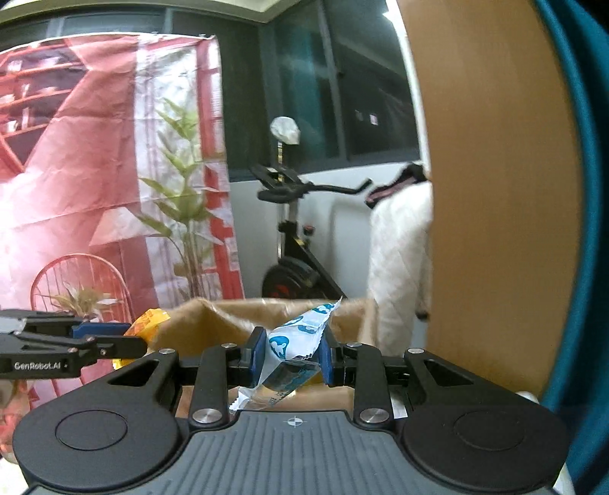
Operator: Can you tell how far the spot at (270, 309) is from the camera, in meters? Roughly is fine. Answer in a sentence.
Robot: The z-distance from the camera to the spot at (270, 309) is 0.44 m.
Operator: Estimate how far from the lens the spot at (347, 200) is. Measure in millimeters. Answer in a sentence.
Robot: The range from the camera to the spot at (347, 200) is 1381 mm.
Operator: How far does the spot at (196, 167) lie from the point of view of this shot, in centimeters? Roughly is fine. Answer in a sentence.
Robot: The spot at (196, 167) appears at a camera distance of 105 cm.
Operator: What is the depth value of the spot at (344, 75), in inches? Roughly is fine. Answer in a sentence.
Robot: In this image, the depth of the spot at (344, 75) is roughly 52 in.
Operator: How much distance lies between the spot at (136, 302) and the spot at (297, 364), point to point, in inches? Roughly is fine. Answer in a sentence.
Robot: The 3D distance between the spot at (136, 302) and the spot at (297, 364) comes to 41 in.
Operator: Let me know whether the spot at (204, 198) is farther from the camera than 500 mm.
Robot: yes
